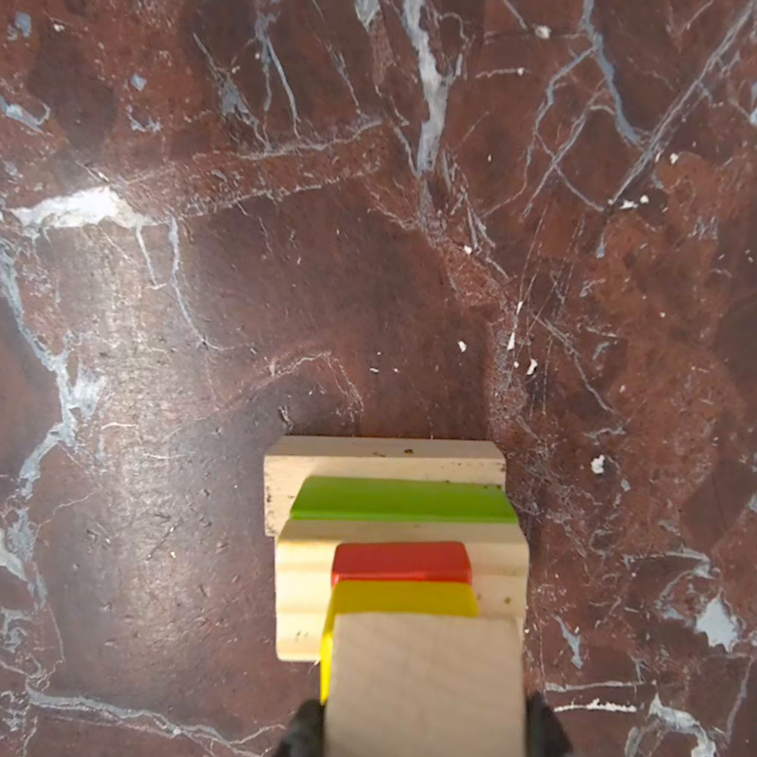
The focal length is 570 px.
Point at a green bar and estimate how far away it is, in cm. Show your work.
Pixel: (331, 498)
Edge pixels: (296, 497), (509, 503)
Size in the image = √((509 - 296)² + (503 - 497)²) = 213 px
True size ≈ 5.9 cm
Distance = focal length · true size / size in the image = 570 · 5.9 / 213 = 15.8 cm
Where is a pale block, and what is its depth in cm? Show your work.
Pixel: (428, 699)
Edge pixels: (325, 725), (525, 732)
Size in the image = √((525 - 325)² + (732 - 725)²) = 200 px
True size ≈ 2.9 cm
Distance = focal length · true size / size in the image = 570 · 2.9 / 200 = 8.3 cm
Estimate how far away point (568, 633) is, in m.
0.220
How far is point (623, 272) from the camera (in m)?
0.199
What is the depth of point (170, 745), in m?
0.222
